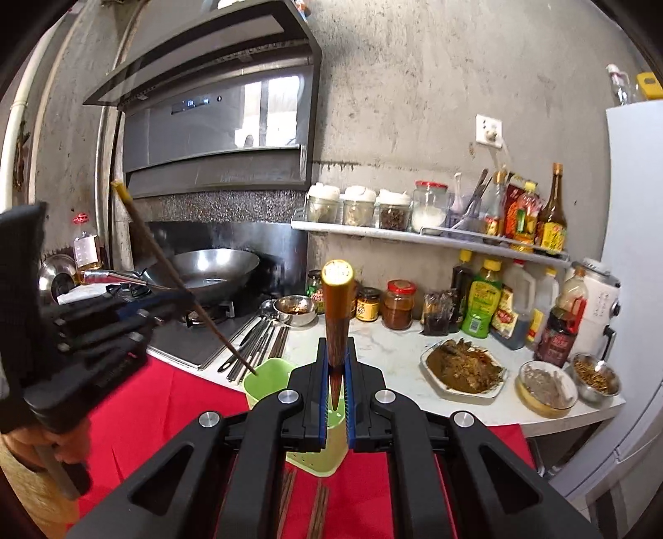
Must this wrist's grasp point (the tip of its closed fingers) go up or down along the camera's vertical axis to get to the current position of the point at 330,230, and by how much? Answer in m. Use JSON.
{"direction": "up", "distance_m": 0.166}

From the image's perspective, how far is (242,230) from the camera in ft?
2.659

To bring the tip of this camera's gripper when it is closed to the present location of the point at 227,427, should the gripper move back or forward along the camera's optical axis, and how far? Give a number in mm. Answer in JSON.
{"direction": "back", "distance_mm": 68}

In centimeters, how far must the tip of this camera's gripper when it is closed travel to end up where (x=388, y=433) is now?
6.9

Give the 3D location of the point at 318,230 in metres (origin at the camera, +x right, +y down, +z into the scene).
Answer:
(-0.041, -0.131, 0.627)

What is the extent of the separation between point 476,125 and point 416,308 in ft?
1.976

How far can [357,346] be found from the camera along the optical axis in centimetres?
64.4

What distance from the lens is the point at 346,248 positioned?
76.6cm

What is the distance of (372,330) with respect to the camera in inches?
28.25

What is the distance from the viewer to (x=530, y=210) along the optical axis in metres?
0.518

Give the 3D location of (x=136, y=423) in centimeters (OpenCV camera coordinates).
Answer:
(-36.2, 25.7, 30.8)

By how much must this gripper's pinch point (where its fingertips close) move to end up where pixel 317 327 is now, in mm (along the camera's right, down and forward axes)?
(-49, 88, 585)

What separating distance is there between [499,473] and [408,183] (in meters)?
0.723

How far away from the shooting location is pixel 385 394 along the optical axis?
73 millimetres

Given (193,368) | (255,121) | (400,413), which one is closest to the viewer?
(400,413)

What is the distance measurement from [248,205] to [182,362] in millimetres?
526

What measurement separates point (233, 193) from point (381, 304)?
0.605 metres

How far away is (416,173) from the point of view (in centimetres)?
64.7

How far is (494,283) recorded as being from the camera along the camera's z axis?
2.082 feet

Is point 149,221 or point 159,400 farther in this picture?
point 149,221

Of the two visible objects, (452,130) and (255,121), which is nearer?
(452,130)

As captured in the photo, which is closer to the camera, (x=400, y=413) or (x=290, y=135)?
(x=400, y=413)

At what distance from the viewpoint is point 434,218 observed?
22.90 inches

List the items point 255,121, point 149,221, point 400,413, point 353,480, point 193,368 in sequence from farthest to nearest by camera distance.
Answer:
point 149,221, point 255,121, point 193,368, point 353,480, point 400,413

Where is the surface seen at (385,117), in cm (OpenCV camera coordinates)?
(14.4, -47.3, 60.5)

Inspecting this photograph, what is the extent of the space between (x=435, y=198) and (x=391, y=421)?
0.614 meters

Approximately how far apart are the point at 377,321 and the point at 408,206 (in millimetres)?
357
